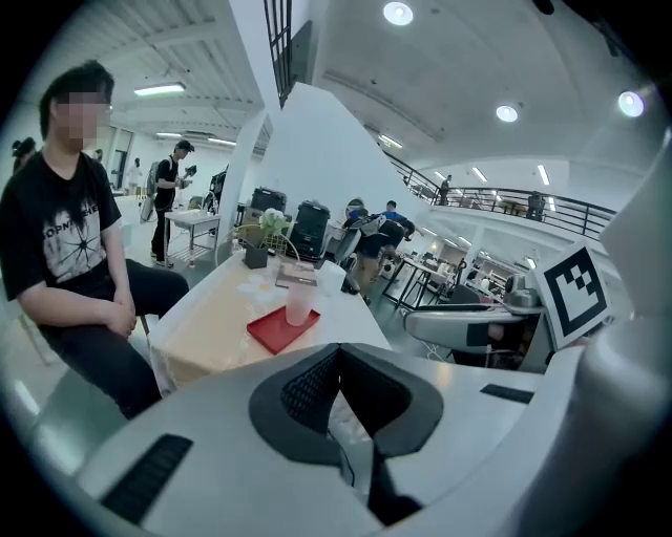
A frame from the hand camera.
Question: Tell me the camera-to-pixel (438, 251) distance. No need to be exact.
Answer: ~16 feet.

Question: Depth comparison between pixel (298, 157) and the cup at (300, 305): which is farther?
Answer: Pixel (298, 157).

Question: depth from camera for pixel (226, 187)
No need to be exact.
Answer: ~7 feet.

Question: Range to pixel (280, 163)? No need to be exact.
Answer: ~9 feet.

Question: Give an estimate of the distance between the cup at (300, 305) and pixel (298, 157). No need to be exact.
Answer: ~11 feet.

